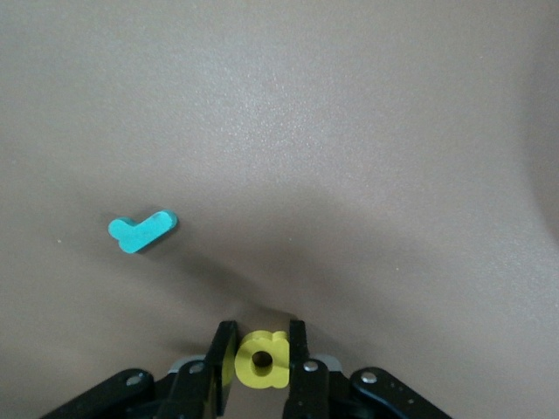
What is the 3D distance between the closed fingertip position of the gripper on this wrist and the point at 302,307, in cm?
2.7

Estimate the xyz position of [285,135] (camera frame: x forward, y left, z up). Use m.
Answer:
(0.151, -0.001, 0.035)

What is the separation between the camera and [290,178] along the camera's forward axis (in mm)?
153

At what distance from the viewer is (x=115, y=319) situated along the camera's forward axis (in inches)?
6.12

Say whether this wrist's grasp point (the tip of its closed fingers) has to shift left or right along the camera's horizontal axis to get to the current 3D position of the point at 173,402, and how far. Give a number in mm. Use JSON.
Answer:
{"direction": "left", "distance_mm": 19}

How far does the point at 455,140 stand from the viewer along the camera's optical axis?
15.5 cm

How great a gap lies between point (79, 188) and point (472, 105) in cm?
18.1

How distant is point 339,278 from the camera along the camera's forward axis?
159 mm

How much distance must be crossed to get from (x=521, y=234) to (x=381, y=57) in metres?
0.107

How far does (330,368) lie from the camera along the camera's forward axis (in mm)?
152

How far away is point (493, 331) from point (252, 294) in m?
0.120

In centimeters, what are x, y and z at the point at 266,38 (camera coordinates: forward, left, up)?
(14.7, 0.7, 7.6)

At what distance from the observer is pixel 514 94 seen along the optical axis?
154 mm

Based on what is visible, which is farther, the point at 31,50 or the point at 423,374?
the point at 423,374

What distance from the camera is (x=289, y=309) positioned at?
159 mm

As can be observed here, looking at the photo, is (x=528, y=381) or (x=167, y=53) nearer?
(x=167, y=53)

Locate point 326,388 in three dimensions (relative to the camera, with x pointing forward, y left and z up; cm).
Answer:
(10.3, -1.3, -5.4)

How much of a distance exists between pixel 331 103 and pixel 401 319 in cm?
10.7

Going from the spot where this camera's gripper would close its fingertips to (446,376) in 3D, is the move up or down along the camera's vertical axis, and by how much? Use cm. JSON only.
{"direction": "down", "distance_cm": 1.9}

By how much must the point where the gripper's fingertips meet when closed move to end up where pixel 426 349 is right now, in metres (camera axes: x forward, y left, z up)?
(0.000, -0.081, -0.005)

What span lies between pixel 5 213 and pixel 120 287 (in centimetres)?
5.9

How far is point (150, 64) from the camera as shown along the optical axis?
5.72 inches

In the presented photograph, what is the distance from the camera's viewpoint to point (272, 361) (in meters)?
0.159

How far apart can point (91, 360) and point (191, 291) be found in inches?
2.26
